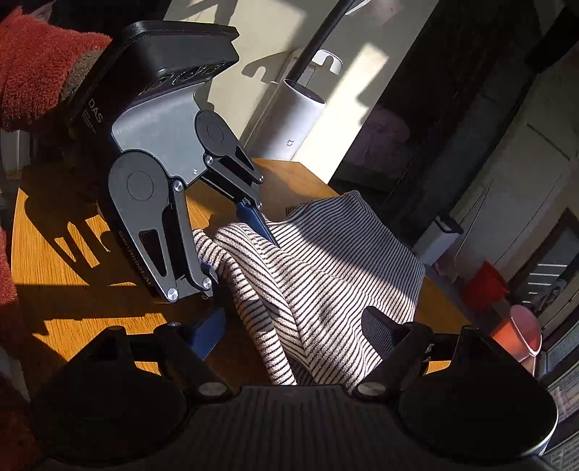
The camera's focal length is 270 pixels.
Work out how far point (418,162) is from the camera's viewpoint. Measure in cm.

I'd say 144.0 centimeters.

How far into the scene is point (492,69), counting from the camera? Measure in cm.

The camera is 99.4 centimeters from point (492,69).

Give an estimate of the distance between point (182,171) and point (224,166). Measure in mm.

They're about 44 millimeters apart.

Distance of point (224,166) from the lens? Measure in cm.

I'd estimate 20.1 centimeters.

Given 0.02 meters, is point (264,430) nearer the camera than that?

no

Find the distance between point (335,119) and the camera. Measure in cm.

Its depth is about 81.4 centimeters.

